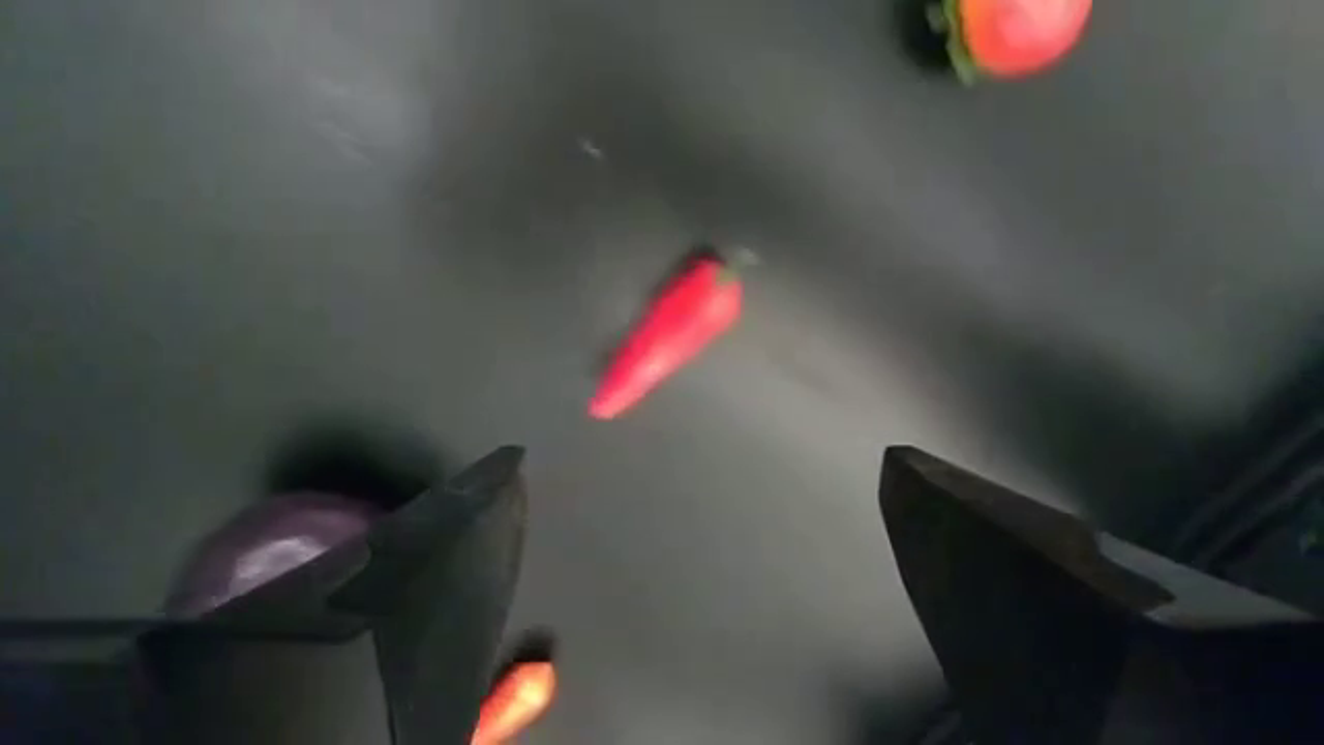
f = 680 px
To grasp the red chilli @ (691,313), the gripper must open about 1.6 cm.
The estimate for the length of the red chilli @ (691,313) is 5.5 cm.
